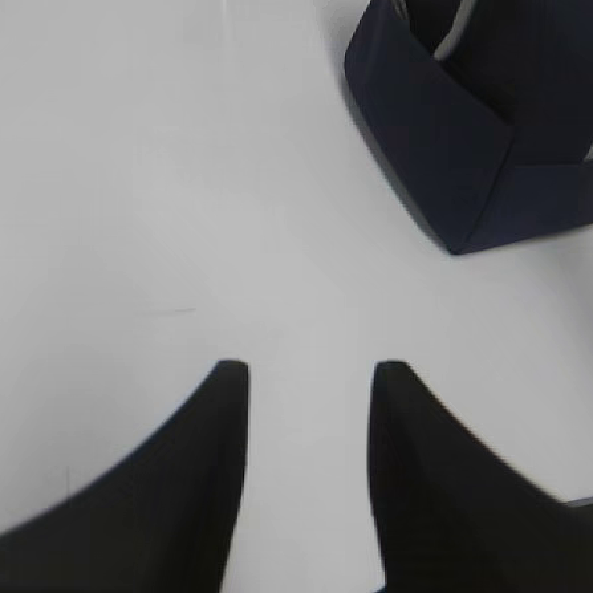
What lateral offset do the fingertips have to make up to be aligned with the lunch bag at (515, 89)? Roughly 4.7 inches to the right for the lunch bag at (515, 89).
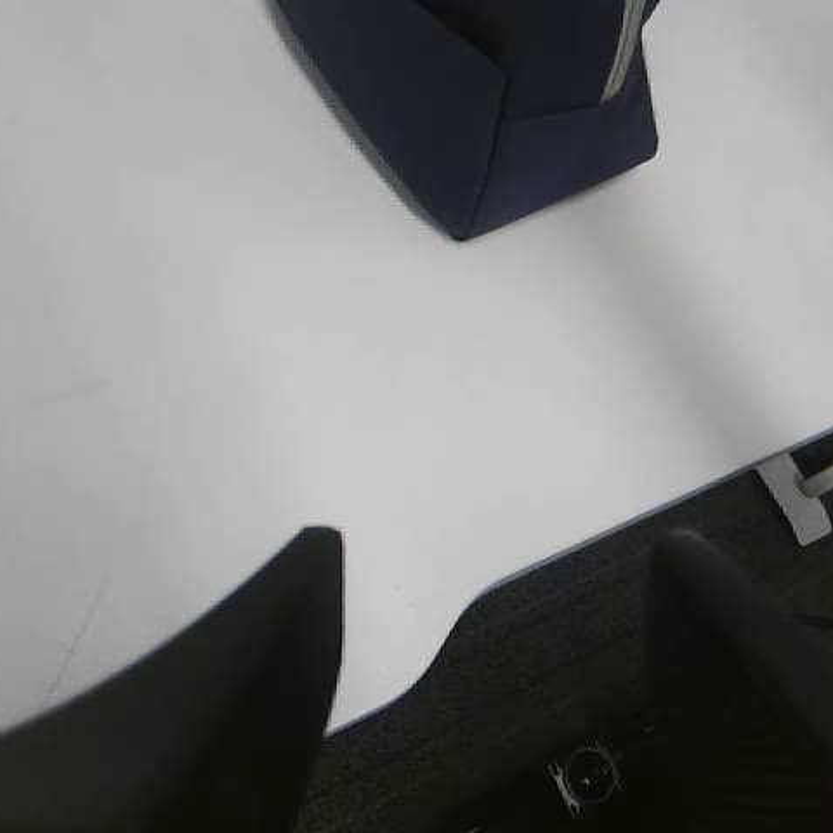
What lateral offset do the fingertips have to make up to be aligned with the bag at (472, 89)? Roughly 0.4 inches to the left for the bag at (472, 89).
